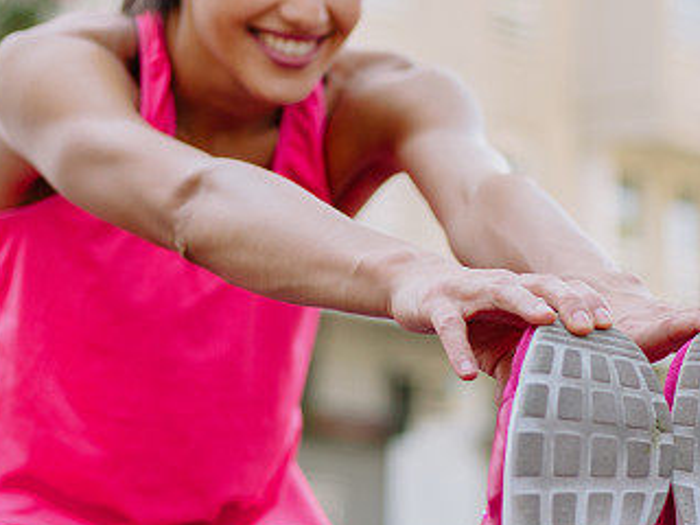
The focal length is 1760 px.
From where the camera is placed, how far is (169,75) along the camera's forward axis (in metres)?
2.46

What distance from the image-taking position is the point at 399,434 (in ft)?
58.2

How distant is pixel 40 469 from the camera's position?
97.3 inches

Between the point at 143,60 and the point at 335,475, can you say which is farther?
the point at 335,475

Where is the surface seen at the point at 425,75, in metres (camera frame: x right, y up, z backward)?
(0.11, 0.28, -2.63)

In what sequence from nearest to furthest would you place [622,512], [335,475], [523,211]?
[622,512] → [523,211] → [335,475]

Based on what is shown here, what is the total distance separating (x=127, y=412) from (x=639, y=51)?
1621 cm

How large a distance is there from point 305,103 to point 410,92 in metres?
0.16

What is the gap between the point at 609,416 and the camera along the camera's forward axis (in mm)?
1614

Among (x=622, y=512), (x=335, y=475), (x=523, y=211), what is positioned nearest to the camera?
(x=622, y=512)

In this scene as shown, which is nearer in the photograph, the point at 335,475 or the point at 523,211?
the point at 523,211

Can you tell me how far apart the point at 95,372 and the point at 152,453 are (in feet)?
0.46

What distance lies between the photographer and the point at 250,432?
2.57 meters

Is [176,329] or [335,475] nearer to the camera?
[176,329]

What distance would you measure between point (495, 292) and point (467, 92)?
3.33 ft

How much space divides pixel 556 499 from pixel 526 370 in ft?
0.39

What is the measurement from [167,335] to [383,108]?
473 millimetres

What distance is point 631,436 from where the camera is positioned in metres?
1.64

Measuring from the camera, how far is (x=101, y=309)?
8.09 ft

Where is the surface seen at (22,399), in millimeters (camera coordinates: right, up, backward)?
(-460, -192, -2469)

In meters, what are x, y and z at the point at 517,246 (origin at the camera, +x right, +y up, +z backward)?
(0.21, 0.02, -2.25)

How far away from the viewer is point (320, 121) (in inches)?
103

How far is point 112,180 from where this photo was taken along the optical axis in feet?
6.76
